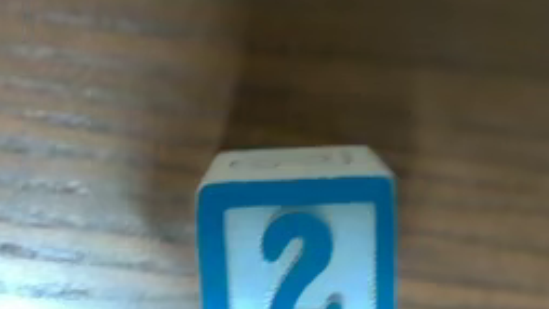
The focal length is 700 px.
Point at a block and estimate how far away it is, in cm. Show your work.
Pixel: (295, 204)
Edges: (200, 260), (394, 253)
Size in the image = √((394 − 200)² + (260 − 253)²) = 194 px
True size ≈ 2.9 cm
Depth = focal length × true size / size in the image = 700 × 2.9 / 194 = 10.5 cm
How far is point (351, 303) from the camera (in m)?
0.11
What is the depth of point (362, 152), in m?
0.13
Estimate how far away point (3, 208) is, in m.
0.14
